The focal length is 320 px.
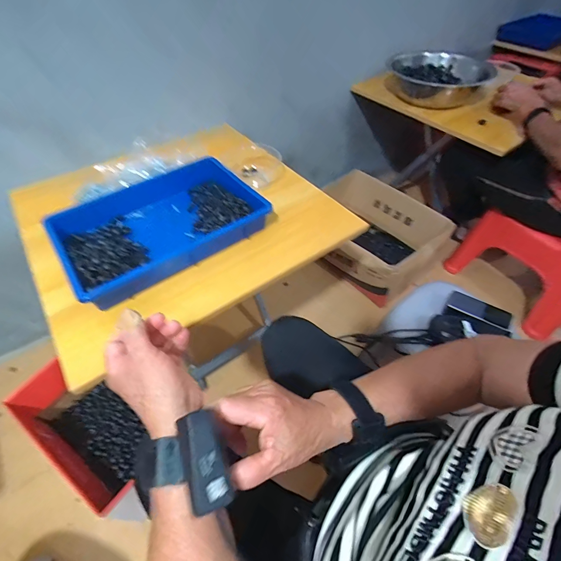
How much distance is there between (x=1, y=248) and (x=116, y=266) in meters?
0.50

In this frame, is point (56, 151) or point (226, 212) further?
point (56, 151)

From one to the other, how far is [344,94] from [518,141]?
794mm

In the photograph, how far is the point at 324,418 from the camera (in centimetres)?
31.2

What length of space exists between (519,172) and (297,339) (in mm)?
887

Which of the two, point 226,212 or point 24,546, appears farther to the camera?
point 24,546

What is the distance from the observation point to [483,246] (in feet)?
3.60

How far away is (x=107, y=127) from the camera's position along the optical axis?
0.81m

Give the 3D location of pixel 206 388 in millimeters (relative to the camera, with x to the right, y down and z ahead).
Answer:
(-220, 324, 948)

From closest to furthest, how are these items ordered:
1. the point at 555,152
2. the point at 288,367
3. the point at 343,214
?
the point at 288,367
the point at 343,214
the point at 555,152

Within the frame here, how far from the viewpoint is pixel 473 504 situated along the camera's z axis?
198mm

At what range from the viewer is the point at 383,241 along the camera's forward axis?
4.602 ft

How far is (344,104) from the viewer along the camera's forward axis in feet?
4.68

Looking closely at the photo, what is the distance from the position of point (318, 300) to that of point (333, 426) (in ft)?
2.90

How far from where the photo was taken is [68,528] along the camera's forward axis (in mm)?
753

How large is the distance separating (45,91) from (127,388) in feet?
2.43

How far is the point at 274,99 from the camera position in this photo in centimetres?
147.0

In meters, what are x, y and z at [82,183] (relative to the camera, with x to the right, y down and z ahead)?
(-0.450, -0.220, 0.721)

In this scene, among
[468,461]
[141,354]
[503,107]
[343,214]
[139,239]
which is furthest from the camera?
[503,107]

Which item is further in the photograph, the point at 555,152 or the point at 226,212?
the point at 555,152

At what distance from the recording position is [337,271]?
4.123 feet

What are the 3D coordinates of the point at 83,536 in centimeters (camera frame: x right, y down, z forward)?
(-46.0, 60.0, 74.2)

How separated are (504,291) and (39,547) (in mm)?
1543
